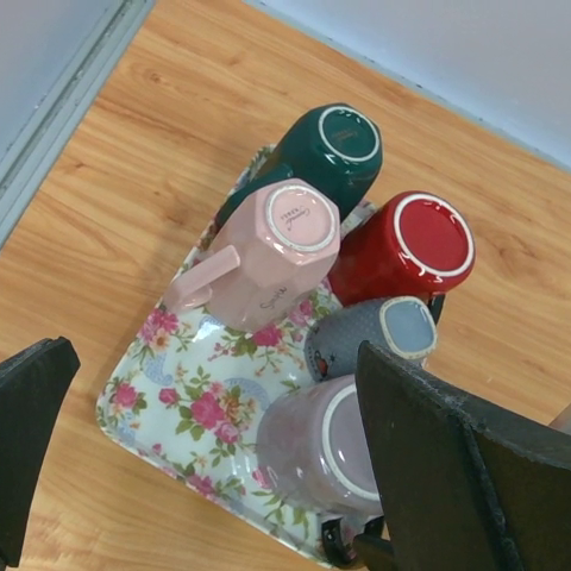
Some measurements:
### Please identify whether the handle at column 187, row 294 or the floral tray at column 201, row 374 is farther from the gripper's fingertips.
the floral tray

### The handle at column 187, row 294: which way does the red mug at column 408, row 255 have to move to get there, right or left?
left

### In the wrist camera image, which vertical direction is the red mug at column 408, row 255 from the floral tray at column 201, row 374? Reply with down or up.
up

